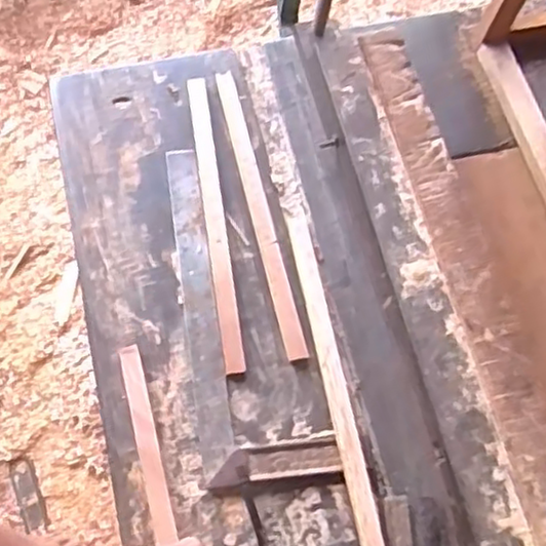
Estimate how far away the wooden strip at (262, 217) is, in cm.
65.8
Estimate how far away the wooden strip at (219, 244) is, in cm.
65.5
